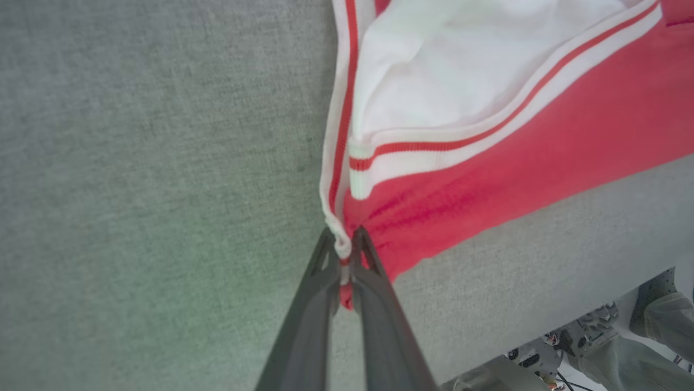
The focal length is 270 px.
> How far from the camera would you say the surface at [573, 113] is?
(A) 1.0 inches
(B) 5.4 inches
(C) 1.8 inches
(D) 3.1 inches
B
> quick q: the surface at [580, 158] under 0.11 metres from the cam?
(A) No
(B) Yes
A
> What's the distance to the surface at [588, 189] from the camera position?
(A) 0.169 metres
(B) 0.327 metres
A
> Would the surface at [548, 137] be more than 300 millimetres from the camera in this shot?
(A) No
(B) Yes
A
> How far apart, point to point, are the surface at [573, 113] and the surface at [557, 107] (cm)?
1.6 centimetres
